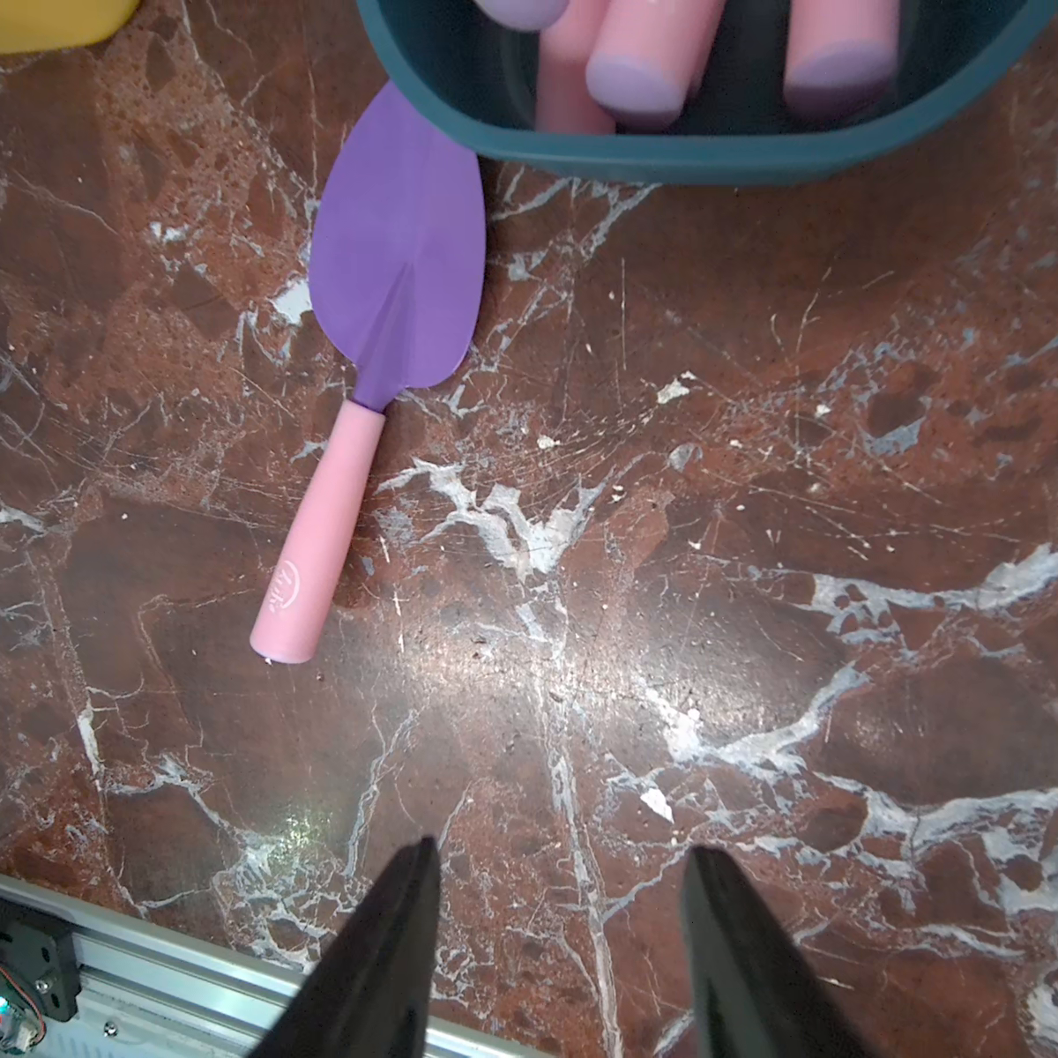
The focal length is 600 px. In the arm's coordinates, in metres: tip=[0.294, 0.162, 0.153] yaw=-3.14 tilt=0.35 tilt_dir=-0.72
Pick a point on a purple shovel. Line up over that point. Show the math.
Purple shovel: pixel (361, 430)
Where the gripper would land: (661, 581)
Gap right in the picture ≈ -0.117 m
Gap up in the picture ≈ 0.051 m
Picture right, in the arm's axes = (cos(yaw), sin(yaw)) = (cos(-3.14), sin(-3.14)) = (-1.000, -0.002)
Picture up, in the arm's axes = (-sin(yaw), cos(yaw)) = (0.002, -1.000)
Move = gap right * picture right + gap up * picture up = -0.117 * (-1.000, -0.002) + 0.051 * (0.002, -1.000) = (0.117, -0.051) m
Goal = tip + move = (0.294, 0.162) + (0.117, -0.051) = (0.411, 0.111) m
Length of the move = sqrt(0.117^2 + (-0.051)^2) = 0.128 m
Lined up before moving (within 0.02 m)? 0.128 >= 0.02, so no
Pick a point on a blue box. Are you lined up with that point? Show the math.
Blue box: pixel (645, 151)
Where the gripper would land: (661, 581)
Gap right in the picture ≈ -0.002 m
Gap up in the picture ≈ 0.120 m
Picture right, in the arm's axes = (cos(yaw), sin(yaw)) = (cos(-3.14), sin(-3.14)) = (-1.000, -0.002)
Picture up, in the arm's axes = (-sin(yaw), cos(yaw)) = (0.002, -1.000)
Move = gap right * picture right + gap up * picture up = -0.002 * (-1.000, -0.002) + 0.120 * (0.002, -1.000) = (0.002, -0.120) m
Goal = tip + move = (0.294, 0.162) + (0.002, -0.120) = (0.296, 0.042) m
Length of the move = sqrt(0.002^2 + (-0.120)^2) = 0.120 m
Lined up (within 0.02 m)? 0.120 >= 0.02, so no
